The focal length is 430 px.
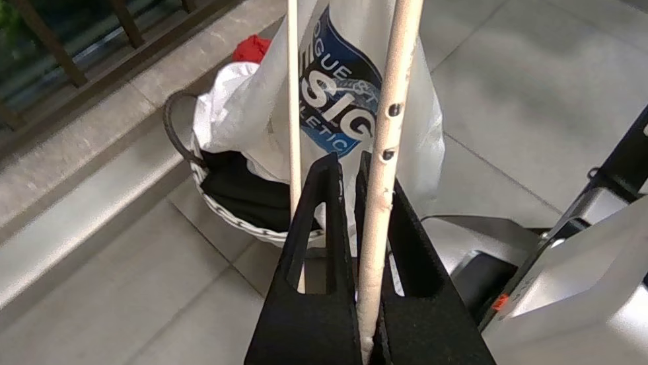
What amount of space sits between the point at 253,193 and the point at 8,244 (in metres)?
0.50

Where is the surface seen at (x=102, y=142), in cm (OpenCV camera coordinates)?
(-40.7, -7.4, 77.9)

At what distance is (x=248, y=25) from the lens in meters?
0.91

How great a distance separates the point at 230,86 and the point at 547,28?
3.398 feet

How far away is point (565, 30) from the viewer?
49.25 inches

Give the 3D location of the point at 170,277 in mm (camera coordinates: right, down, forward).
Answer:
(-338, 209, 939)

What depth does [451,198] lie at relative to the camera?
102.6cm

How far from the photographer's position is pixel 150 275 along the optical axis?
3.082ft

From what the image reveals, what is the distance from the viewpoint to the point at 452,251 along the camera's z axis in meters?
0.71

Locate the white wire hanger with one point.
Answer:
(392, 107)

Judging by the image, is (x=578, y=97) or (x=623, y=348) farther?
(x=578, y=97)

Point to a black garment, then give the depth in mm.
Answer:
(243, 189), 674 mm

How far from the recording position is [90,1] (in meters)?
0.72

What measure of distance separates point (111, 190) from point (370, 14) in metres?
0.73

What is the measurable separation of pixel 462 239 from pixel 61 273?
32.64 inches

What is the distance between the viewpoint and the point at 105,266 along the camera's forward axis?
0.94 m

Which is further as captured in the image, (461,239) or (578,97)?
(578,97)

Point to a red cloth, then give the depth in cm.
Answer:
[253,47], 73.2 cm

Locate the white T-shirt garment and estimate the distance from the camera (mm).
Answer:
(343,60), 420 mm

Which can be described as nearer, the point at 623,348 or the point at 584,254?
the point at 623,348

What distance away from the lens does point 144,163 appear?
912mm

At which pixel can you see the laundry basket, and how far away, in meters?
(230, 218), 0.654 meters
